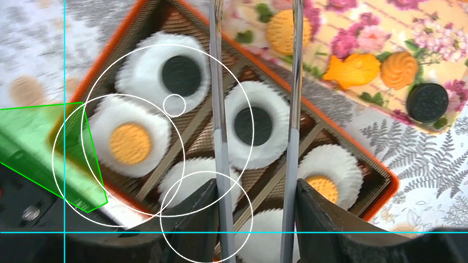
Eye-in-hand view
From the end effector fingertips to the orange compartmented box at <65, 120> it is 23.1 centimetres.
